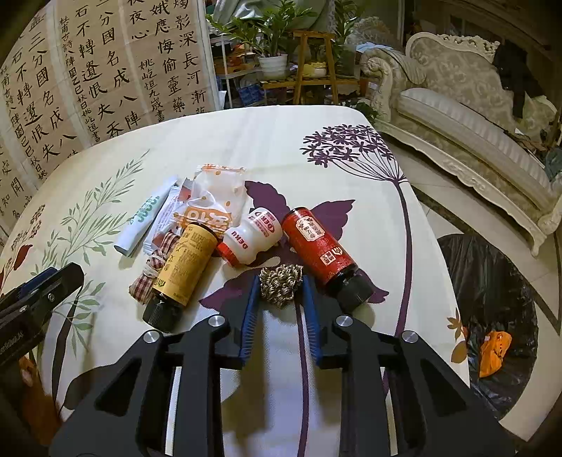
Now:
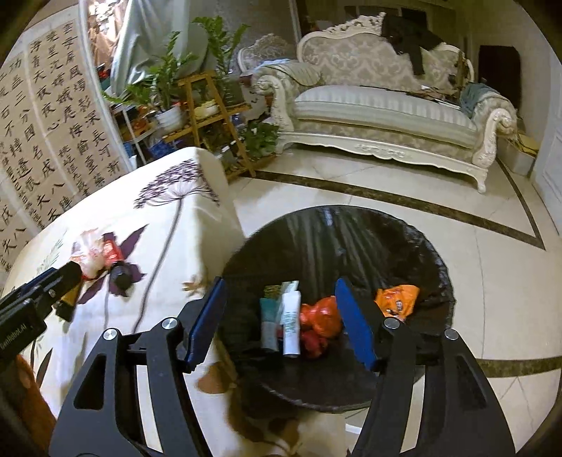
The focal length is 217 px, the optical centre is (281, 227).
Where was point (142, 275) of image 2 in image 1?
[382, 291]
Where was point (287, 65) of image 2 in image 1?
[399, 55]
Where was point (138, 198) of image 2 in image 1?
[308, 149]
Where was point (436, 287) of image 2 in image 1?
[527, 342]
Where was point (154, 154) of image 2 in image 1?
[241, 96]
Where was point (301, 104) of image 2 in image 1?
[407, 100]
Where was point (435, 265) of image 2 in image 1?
[532, 324]
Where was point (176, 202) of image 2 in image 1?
[393, 185]
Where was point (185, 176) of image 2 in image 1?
[380, 149]
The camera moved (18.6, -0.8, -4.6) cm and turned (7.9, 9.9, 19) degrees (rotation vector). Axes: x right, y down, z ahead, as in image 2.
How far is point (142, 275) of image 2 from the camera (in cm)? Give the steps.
Match in image 1: (382, 291)
Lens distortion: too large to triangulate
Depth: about 17.2 cm
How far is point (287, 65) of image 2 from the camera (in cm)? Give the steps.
Match in image 1: (399, 55)
Lens distortion: too large to triangulate
Depth: about 130.6 cm
